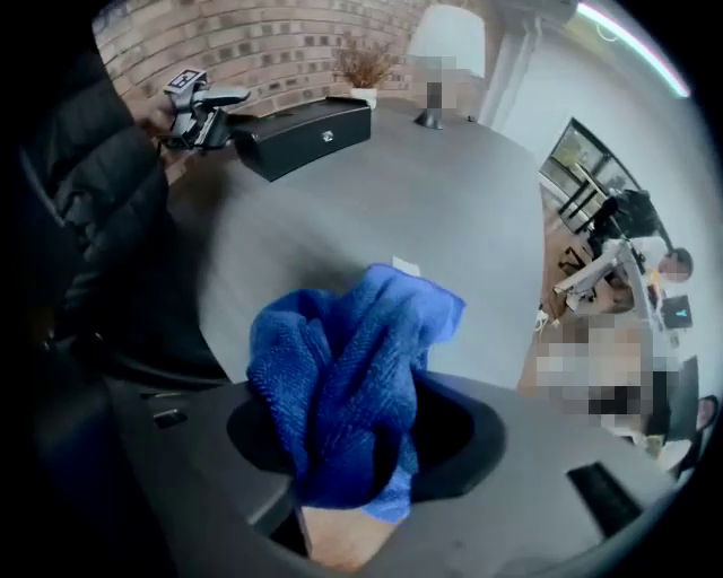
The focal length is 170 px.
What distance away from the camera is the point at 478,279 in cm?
18.5

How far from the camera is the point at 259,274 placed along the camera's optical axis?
0.179m

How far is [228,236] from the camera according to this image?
7.92 inches

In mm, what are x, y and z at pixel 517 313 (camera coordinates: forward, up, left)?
(168, -34, -195)

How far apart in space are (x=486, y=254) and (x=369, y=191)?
0.189 m

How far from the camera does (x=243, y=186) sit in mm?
244

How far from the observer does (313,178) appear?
246mm

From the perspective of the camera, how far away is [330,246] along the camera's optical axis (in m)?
0.194

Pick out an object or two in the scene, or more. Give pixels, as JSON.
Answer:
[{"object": "cloth", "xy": [338, 374]}]

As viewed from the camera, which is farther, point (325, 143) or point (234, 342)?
point (325, 143)

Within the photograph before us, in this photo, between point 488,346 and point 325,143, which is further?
point 325,143

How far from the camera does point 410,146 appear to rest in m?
0.315

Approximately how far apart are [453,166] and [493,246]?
20.7 cm

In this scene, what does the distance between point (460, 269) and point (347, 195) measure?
18.4cm

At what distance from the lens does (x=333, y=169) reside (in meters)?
0.257

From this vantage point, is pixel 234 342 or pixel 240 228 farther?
pixel 240 228

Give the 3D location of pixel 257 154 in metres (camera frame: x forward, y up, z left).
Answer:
(0.198, 0.204, 0.163)

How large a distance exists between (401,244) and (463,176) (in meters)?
0.235
